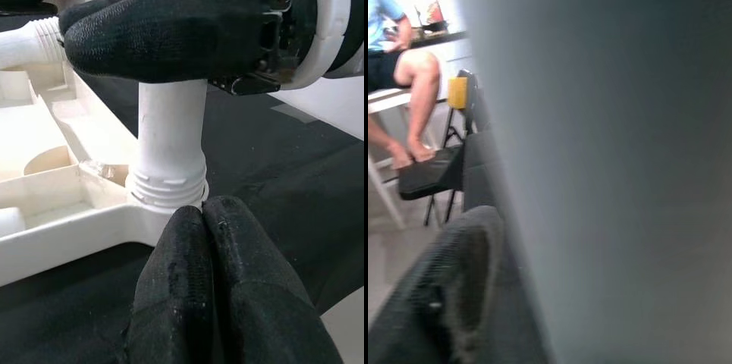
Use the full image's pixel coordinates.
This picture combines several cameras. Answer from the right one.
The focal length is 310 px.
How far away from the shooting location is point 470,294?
2.78 inches

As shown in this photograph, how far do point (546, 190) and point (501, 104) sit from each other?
0.050ft

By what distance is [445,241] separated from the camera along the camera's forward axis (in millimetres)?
69

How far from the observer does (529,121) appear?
44 mm

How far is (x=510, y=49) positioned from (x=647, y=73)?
0.061 ft

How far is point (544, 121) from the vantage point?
0.044 m

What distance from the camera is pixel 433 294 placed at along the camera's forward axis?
0.062 m

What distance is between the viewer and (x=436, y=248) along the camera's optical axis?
0.221ft

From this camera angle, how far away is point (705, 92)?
39 mm

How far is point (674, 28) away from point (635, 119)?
1.2cm

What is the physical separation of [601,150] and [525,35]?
0.019 meters

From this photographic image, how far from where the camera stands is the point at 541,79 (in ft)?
0.136

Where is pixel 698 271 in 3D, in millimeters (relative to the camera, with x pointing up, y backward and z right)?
(-15, -53, 26)

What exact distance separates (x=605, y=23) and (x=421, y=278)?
56 millimetres

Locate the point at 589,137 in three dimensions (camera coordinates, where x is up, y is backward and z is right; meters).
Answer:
(0.006, -0.044, 0.006)

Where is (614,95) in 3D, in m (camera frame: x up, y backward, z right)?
(0.012, -0.041, 0.009)

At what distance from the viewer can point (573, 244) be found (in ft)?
0.179
